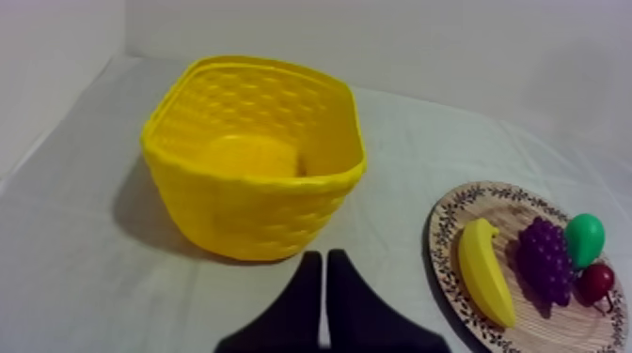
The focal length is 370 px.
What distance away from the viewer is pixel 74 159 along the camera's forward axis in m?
0.39

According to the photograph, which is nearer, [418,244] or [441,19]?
[418,244]

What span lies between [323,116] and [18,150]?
414 millimetres

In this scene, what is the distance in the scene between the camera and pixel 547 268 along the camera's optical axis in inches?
13.44

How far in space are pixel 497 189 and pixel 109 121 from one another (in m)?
0.58

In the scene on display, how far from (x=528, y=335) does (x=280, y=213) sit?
288 millimetres

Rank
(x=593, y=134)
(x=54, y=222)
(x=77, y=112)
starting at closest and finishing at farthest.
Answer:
1. (x=54, y=222)
2. (x=77, y=112)
3. (x=593, y=134)

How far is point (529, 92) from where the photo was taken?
2.245 feet

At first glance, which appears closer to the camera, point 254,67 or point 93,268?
point 93,268

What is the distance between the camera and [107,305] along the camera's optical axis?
26.5 cm

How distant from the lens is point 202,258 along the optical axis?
1.080ft

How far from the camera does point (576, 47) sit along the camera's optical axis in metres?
0.61

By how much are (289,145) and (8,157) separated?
38.6 centimetres

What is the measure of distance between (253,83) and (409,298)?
0.31 metres

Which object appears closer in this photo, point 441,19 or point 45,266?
point 45,266

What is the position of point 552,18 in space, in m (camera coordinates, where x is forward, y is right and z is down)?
(0.577, 0.487, -0.333)

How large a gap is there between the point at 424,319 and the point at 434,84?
0.51m

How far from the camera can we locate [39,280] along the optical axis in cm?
26.0

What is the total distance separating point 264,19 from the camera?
2.020ft

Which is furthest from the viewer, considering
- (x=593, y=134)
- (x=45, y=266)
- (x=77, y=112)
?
(x=593, y=134)

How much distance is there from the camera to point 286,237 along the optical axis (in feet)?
1.02

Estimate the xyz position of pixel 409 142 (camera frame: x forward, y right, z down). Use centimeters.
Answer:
(56.7, 15.0, -6.0)

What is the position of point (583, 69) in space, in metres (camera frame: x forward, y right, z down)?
(0.635, 0.611, -0.254)
